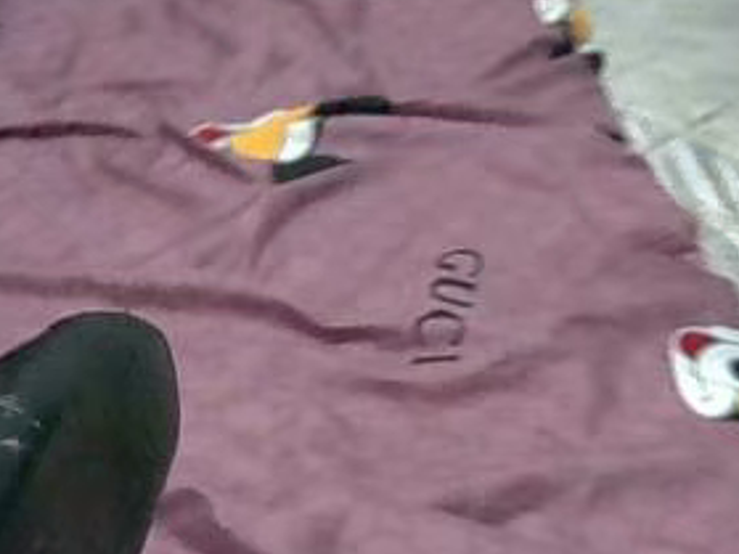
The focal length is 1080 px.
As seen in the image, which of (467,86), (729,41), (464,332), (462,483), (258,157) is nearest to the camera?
(462,483)

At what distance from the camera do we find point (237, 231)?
578mm

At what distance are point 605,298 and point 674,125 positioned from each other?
292 mm

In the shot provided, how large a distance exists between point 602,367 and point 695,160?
0.30m

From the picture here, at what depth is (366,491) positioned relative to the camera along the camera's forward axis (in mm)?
418

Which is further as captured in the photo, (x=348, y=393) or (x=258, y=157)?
(x=258, y=157)

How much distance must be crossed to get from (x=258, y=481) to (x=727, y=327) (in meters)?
0.27

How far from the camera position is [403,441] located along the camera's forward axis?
17.94 inches

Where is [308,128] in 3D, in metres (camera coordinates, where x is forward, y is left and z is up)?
(0.676, 0.037, 0.092)

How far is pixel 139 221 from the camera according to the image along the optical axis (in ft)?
1.93

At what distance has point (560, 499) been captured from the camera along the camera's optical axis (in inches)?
16.77

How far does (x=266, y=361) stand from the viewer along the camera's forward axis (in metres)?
0.49

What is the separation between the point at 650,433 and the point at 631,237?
0.505ft

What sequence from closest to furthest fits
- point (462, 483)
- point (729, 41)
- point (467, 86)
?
point (462, 483), point (467, 86), point (729, 41)

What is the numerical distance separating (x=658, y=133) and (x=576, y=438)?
0.38m

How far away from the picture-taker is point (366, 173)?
2.089 feet

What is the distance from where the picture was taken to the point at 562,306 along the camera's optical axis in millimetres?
532

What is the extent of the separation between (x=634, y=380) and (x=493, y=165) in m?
0.20

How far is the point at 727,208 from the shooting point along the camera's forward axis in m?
0.69

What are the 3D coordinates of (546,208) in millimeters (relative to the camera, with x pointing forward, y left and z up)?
(606, -101, 39)

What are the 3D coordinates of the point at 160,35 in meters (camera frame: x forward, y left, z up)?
(0.786, 0.148, 0.171)

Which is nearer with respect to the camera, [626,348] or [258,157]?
[626,348]

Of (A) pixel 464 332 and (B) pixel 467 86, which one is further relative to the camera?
(B) pixel 467 86
